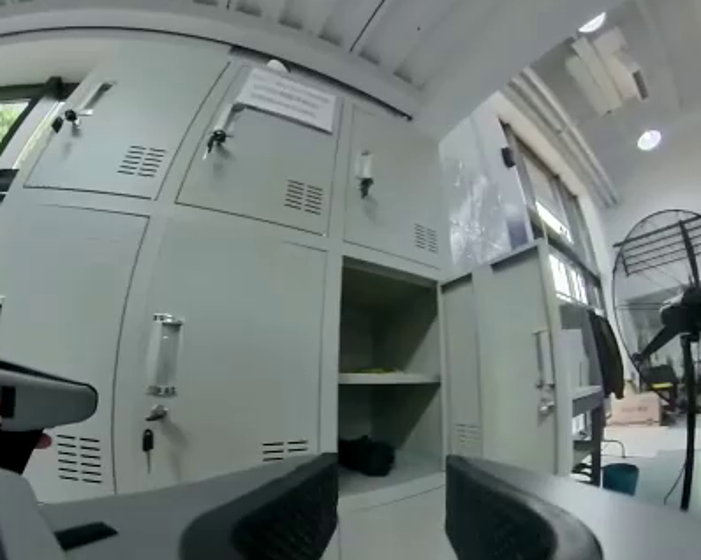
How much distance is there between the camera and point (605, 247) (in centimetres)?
376.1

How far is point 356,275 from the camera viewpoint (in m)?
0.552

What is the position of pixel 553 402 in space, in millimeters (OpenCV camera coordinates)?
(301, 175, 297)

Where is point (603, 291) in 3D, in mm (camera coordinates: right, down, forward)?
(4576, 21, 3604)

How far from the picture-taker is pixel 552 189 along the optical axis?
3.721 metres

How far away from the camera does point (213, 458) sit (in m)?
0.291

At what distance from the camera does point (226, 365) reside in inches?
13.59

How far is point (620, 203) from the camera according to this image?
152.28 inches

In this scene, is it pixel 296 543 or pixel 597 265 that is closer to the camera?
pixel 296 543

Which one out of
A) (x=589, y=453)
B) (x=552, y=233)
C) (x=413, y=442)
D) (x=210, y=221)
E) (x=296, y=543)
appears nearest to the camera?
(x=296, y=543)

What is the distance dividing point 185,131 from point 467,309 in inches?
24.79

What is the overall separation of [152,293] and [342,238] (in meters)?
0.320

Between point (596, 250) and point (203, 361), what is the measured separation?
608.7cm

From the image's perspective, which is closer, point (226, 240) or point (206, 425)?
point (206, 425)

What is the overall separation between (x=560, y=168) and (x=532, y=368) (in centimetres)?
529.8

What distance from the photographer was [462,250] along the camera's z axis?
77.4cm

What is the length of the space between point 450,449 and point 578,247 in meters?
4.925

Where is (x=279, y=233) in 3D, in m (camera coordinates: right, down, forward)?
(-0.119, -0.079, 0.450)

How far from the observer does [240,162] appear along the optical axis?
1.514ft

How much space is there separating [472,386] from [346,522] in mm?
331

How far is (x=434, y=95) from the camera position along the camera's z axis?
1410 millimetres

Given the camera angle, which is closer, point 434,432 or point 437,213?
point 434,432

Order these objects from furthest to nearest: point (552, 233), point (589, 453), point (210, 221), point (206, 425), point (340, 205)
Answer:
point (552, 233) → point (589, 453) → point (340, 205) → point (210, 221) → point (206, 425)
